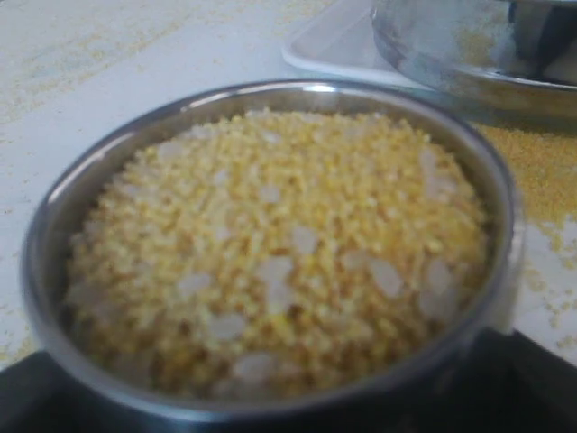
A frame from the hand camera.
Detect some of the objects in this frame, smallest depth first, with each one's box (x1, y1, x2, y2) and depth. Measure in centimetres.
yellow grain: [478, 125, 577, 253], 18.1 cm
white tray: [281, 0, 428, 89], 28.8 cm

